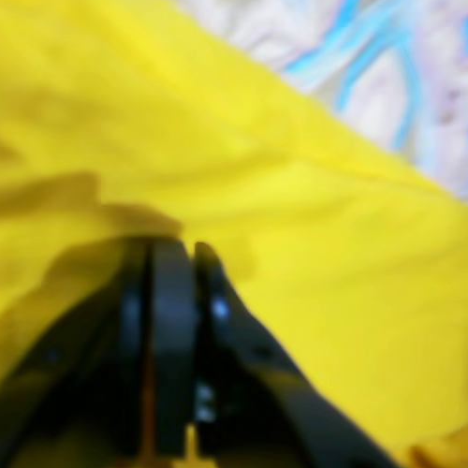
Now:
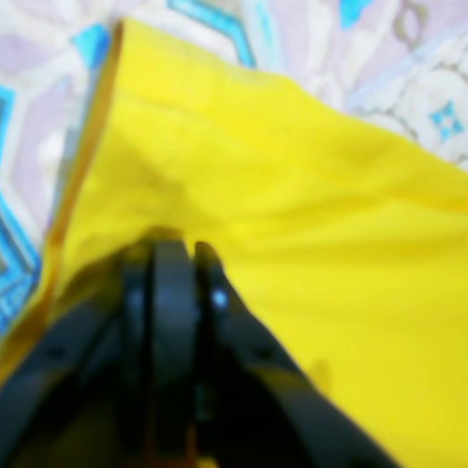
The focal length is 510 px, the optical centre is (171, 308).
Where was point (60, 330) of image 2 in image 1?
on the gripper
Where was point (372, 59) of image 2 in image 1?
out of view
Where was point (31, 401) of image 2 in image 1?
on the gripper
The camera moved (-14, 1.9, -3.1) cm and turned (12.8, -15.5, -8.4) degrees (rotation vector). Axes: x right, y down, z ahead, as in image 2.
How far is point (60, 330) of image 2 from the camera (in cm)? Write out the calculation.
Same point in image 1: it moves with the camera, so can't triangulate
Depth ≈ 9.0 cm
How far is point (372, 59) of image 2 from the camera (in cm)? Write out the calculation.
Same point in image 1: out of view, so can't triangulate
Depth ≈ 13.4 cm
